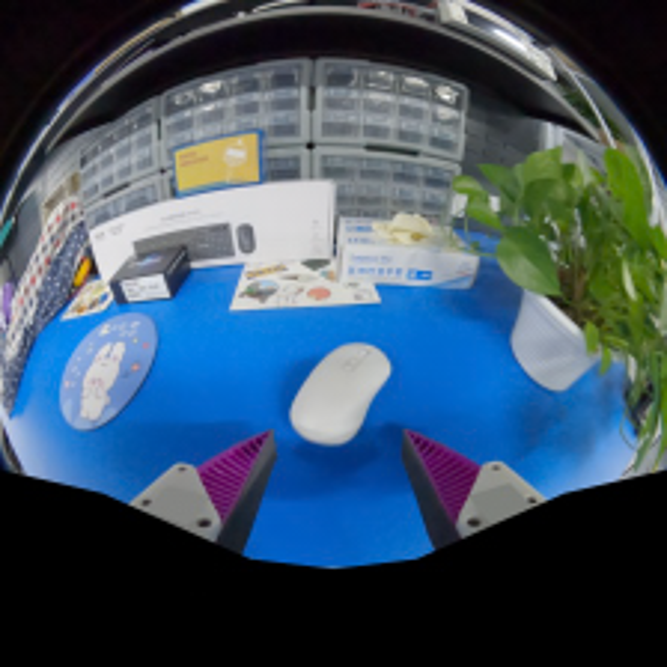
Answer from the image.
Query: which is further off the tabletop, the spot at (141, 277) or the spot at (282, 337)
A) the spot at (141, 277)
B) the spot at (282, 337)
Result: A)
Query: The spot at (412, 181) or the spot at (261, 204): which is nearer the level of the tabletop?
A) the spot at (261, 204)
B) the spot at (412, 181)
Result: A)
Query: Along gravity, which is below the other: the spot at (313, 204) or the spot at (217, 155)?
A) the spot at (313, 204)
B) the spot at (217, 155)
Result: A)
